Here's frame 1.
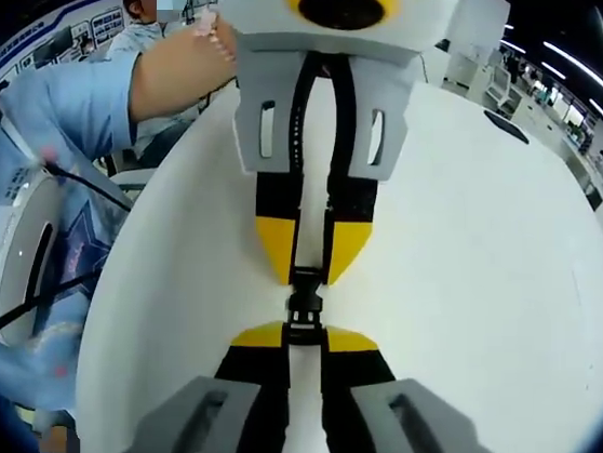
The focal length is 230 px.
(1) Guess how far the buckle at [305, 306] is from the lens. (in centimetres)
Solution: 13.6 centimetres.
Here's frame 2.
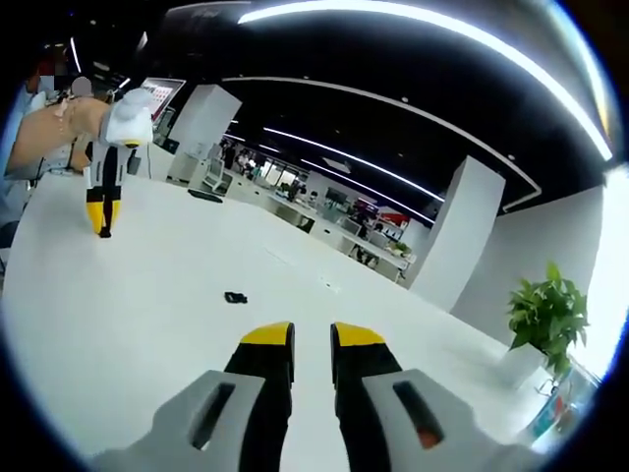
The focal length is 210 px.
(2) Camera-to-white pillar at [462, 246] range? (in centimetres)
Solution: 236.0 centimetres.
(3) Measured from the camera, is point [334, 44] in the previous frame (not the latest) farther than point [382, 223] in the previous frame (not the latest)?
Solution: No.
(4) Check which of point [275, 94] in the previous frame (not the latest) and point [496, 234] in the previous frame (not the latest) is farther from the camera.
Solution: Point [496, 234] in the previous frame (not the latest).
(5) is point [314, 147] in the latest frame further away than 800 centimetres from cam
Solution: No.
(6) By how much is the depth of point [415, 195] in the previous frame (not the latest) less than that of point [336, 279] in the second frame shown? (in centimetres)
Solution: 43.8 centimetres.
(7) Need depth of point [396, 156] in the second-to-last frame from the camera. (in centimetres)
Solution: 11.0 centimetres.
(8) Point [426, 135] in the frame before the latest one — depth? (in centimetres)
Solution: 27.7 centimetres.
